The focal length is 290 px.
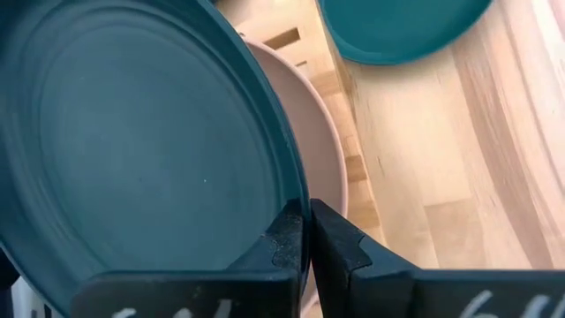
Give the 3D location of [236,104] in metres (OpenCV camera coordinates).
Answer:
(-0.017, -0.021, 0.107)

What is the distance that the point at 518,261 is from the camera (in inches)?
10.69

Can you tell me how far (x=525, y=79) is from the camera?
275mm

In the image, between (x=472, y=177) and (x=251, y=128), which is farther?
(x=472, y=177)

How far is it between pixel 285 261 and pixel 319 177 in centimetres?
8.8

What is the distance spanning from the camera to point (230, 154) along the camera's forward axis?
113mm

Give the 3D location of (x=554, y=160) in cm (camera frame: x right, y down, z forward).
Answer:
(25.5, -0.1, 26.4)

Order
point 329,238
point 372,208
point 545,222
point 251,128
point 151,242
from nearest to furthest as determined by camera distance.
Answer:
1. point 329,238
2. point 251,128
3. point 151,242
4. point 372,208
5. point 545,222

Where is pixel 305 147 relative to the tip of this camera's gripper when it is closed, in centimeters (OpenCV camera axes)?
(0.3, -2.5, 4.0)

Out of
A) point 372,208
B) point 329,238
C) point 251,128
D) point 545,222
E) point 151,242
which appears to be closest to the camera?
point 329,238

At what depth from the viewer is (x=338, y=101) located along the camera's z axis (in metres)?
0.17

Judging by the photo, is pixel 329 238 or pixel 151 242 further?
pixel 151 242

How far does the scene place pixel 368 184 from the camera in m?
0.17

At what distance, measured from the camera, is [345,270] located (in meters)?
0.06

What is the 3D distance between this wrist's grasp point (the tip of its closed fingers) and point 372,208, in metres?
0.07

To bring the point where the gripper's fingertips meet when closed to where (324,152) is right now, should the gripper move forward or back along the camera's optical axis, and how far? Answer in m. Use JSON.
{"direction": "forward", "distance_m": 0.035}

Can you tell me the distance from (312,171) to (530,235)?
259 mm

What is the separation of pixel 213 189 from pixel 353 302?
0.248 ft

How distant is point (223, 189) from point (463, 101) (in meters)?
0.28

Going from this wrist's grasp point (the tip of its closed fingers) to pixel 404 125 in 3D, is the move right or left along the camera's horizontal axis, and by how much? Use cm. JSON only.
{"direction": "right", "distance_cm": 12.6}

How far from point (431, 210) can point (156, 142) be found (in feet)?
0.93

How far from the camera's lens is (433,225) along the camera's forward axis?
300 mm

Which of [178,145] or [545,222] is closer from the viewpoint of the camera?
[178,145]

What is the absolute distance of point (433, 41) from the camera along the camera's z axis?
0.29 m

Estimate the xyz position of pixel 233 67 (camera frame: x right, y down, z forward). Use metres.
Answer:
(-0.017, -0.033, 0.102)

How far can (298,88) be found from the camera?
148 millimetres

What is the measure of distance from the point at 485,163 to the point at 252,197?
275mm
